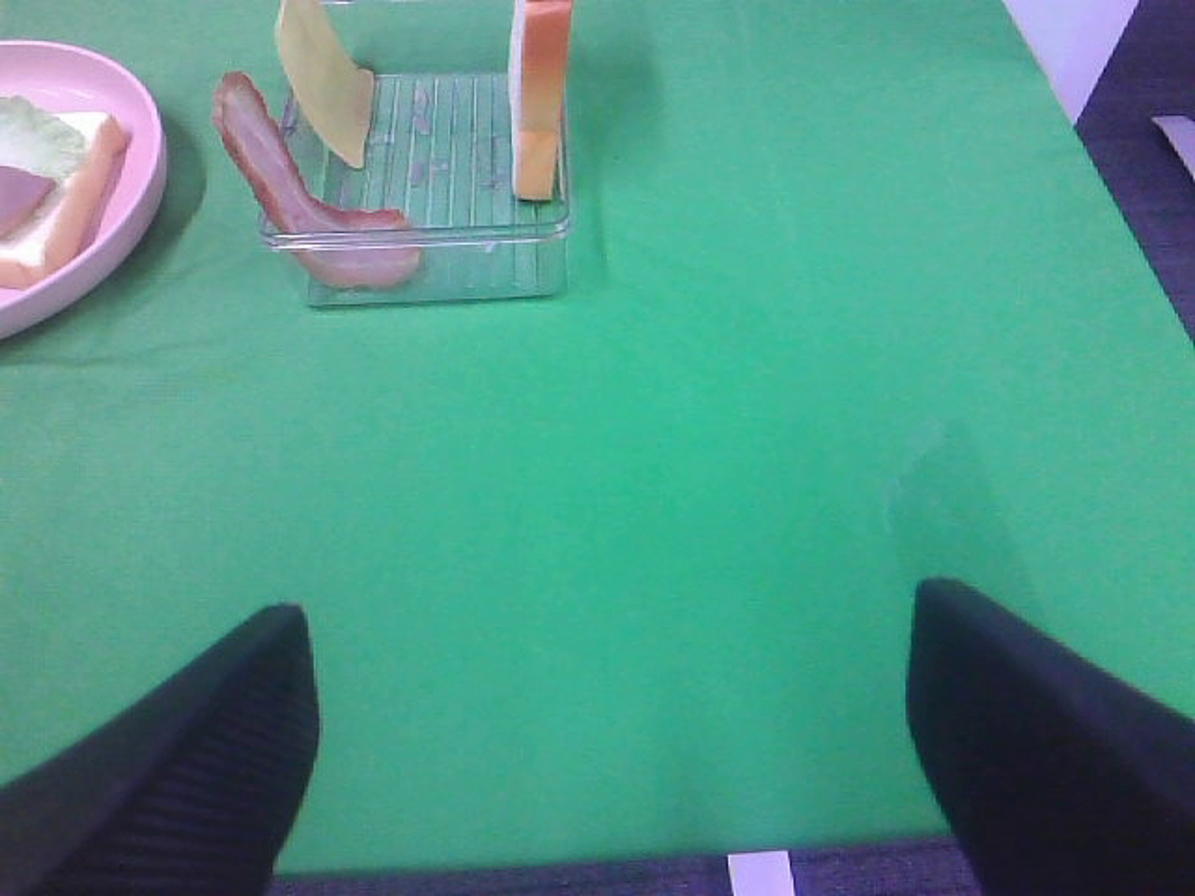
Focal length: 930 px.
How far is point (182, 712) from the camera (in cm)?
8.9
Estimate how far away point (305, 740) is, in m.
0.12
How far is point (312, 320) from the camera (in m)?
0.43
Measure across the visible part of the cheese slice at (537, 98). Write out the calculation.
Physical size ≈ 2.4 cm
Opposite edges: (511, 96), (563, 101)
Size in pixels = √((563 − 511)² + (101 − 96)²) = 52 px
